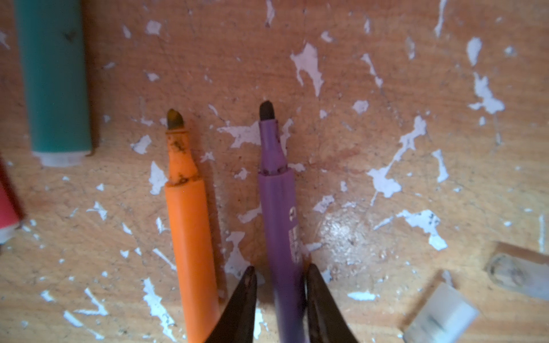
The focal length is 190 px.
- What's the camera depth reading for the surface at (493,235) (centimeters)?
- about 9.8 cm
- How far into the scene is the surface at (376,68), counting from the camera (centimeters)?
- about 8.1 cm
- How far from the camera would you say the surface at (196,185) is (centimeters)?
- about 7.7 cm
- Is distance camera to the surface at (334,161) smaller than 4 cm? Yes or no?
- no
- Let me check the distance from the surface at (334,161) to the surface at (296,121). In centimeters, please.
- about 2.4 cm
